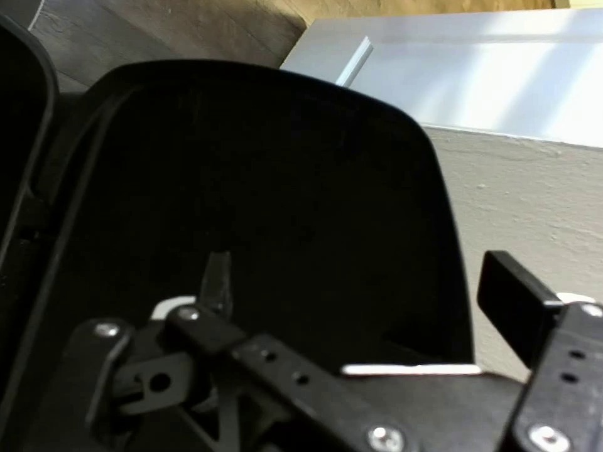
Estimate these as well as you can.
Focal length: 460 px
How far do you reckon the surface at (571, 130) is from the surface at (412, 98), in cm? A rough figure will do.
That's roughly 30 centimeters.
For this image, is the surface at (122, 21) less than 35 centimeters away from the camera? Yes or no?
no
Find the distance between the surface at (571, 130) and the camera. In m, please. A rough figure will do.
I'd estimate 0.75 meters.
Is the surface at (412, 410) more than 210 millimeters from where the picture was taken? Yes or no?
no
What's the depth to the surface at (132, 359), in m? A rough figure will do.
0.10 meters from the camera.
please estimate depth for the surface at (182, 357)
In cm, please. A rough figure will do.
Its depth is about 11 centimeters.
